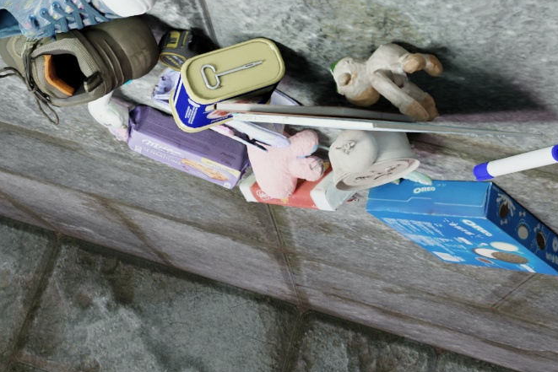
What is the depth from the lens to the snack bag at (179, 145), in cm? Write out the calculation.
Edge pixels: (130, 125), (247, 170)
True size parallel to the image plane ~ 19.3 cm
Apparent size = sqrt((247 - 130)**2 + (170 - 125)**2) = 125 px
Focal length ~ 770 px
Depth = focal length * true size / apparent size = 770 * 19.3 / 125 = 118.9 cm
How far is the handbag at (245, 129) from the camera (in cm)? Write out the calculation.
Edge pixels: (151, 99), (282, 126)
True size parallel to the image plane ~ 16.7 cm
Apparent size = sqrt((282 - 151)**2 + (126 - 99)**2) = 134 px
Depth = focal length * true size / apparent size = 770 * 16.7 / 134 = 96.0 cm
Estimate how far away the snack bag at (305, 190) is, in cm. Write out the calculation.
Edge pixels: (238, 184), (355, 194)
True size parallel to the image plane ~ 17.0 cm
Apparent size = sqrt((355 - 238)**2 + (194 - 184)**2) = 117 px
Depth = focal length * true size / apparent size = 770 * 17.0 / 117 = 111.9 cm
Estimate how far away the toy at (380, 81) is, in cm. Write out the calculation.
Edge pixels: (332, 76), (435, 102)
True size parallel to the image plane ~ 10.0 cm
Apparent size = sqrt((435 - 332)**2 + (102 - 76)**2) = 106 px
Depth = focal length * true size / apparent size = 770 * 10.0 / 106 = 72.6 cm
